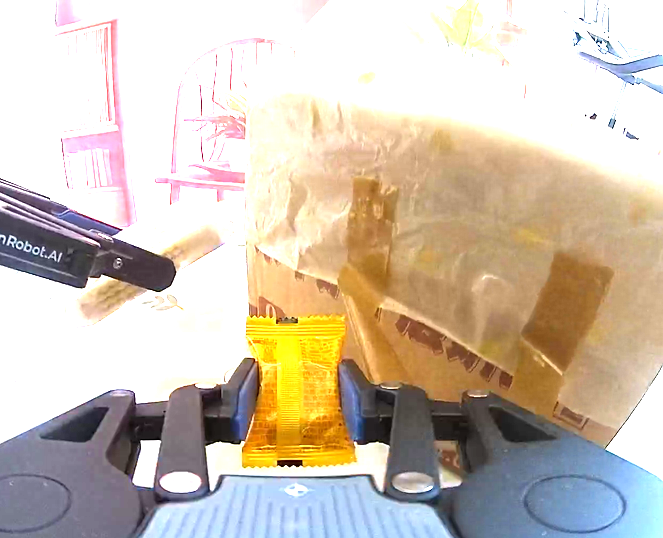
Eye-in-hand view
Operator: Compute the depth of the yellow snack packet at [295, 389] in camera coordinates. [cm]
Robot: 13.3 centimeters
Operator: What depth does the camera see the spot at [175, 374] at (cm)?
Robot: 29.8 centimeters
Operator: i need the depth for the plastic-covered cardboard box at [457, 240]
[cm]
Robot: 18.2 centimeters
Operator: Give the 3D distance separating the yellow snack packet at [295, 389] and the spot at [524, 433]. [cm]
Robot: 8.2 centimeters
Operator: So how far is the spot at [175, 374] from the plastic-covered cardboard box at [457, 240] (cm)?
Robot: 24.1 centimeters
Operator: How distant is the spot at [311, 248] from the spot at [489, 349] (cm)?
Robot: 12.4 centimeters
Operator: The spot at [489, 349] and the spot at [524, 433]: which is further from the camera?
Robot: the spot at [489, 349]
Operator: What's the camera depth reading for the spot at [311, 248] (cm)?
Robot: 24.9 centimeters
